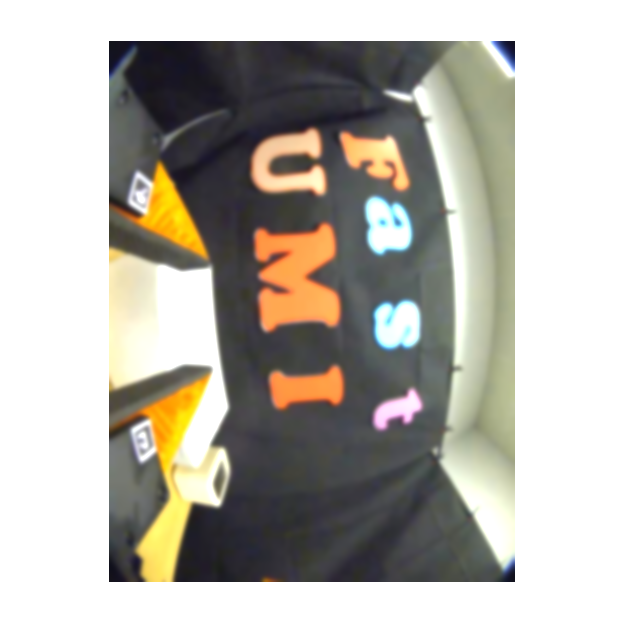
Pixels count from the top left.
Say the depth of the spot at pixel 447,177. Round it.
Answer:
The distance from the camera to the spot at pixel 447,177 is 1.21 m.
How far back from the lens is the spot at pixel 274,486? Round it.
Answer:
The camera sees the spot at pixel 274,486 at a depth of 0.74 m.
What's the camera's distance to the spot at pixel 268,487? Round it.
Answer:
In this image, the depth of the spot at pixel 268,487 is roughly 0.74 m.
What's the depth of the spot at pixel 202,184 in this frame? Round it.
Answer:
The distance between the lens and the spot at pixel 202,184 is 0.76 m.
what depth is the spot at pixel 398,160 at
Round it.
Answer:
The camera is separated from the spot at pixel 398,160 by 0.84 m.
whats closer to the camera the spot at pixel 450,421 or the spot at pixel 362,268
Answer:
Of the two, the spot at pixel 450,421 and the spot at pixel 362,268, the one nearest the camera is the spot at pixel 362,268.
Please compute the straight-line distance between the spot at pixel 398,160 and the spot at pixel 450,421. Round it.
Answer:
A straight line from the spot at pixel 398,160 to the spot at pixel 450,421 would be 1.94 m long.
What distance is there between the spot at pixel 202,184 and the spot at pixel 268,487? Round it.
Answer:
A string stretched from the spot at pixel 202,184 to the spot at pixel 268,487 would measure 1.24 m.
